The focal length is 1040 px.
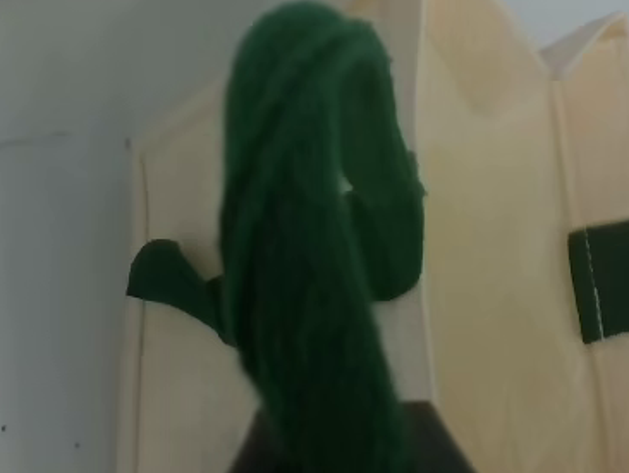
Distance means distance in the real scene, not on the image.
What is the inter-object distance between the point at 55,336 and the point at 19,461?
0.051 meters

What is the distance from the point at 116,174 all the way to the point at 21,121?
4.7 cm

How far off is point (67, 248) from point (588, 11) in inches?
10.18

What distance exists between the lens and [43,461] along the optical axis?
421mm

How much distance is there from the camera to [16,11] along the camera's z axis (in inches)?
18.22

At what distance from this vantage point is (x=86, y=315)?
43.5 centimetres

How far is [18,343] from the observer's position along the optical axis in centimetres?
43.1

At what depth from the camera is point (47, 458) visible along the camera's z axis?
1.384 ft

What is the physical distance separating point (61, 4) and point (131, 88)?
5.0 centimetres

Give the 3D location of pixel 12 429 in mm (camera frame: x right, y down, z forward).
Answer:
(-121, 78, 424)

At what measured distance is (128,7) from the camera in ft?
1.526

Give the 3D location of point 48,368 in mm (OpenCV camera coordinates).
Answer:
(-109, 54, 429)

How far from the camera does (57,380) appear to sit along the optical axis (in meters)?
0.428

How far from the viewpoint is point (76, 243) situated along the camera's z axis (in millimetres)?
441

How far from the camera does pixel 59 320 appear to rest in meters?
0.434

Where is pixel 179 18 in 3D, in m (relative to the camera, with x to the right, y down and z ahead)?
(-0.060, -0.098, 0.465)
